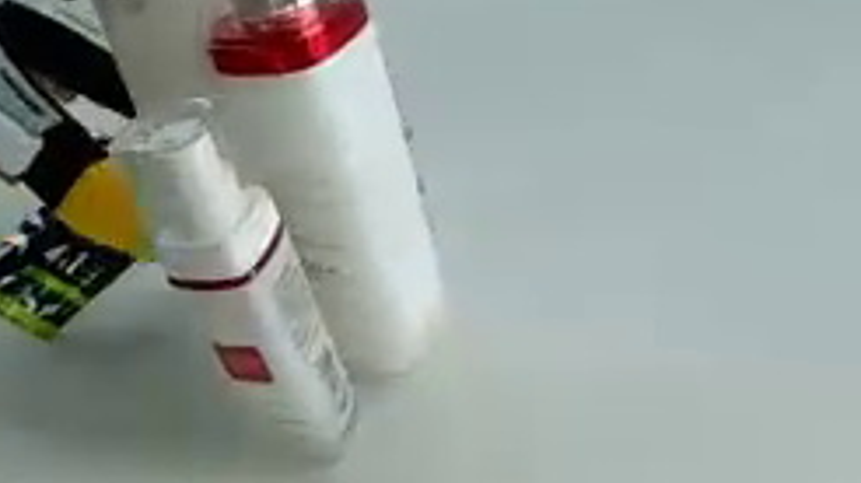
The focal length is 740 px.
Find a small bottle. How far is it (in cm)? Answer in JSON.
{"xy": [225, 257], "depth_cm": 17.7}
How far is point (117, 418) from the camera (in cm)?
26.0
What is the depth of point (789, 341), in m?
0.218
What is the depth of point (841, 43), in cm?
36.8
